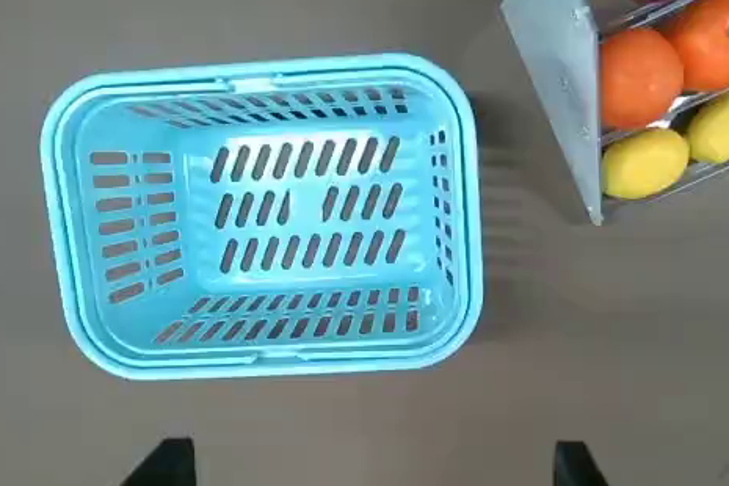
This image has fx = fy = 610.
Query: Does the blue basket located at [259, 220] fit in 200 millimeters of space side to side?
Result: No.
